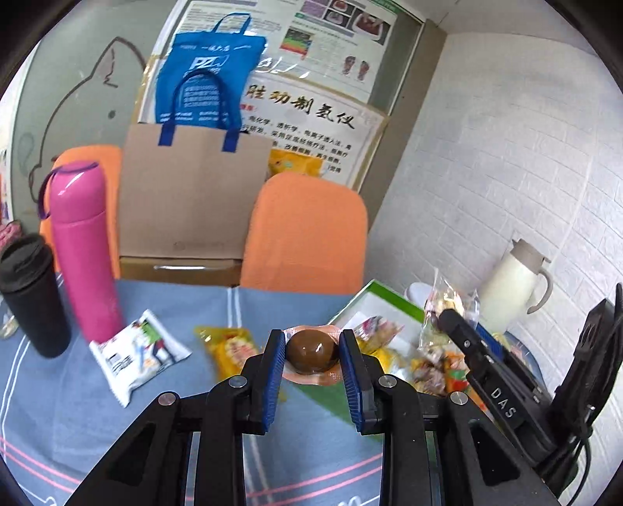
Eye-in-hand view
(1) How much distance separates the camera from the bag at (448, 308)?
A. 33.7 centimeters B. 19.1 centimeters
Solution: B
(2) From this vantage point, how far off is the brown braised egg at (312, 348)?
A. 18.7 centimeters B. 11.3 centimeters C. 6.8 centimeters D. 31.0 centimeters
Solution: B
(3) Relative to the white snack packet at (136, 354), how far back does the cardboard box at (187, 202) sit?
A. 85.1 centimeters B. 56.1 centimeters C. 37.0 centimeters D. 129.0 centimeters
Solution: C
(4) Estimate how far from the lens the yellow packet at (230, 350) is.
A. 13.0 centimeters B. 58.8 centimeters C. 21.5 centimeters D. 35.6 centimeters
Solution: C
